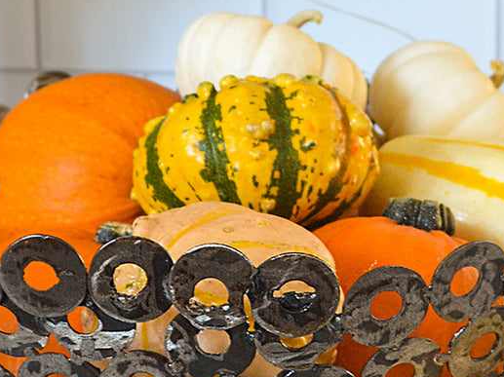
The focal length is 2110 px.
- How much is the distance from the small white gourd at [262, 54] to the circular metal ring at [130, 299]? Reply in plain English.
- Roughly 21.6 cm.
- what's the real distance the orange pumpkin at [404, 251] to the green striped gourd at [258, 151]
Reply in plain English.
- Around 7.5 cm, point to point.
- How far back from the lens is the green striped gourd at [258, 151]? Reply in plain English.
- Close to 82.4 cm.
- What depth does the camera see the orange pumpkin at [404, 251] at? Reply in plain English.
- Roughly 78.7 cm from the viewpoint.
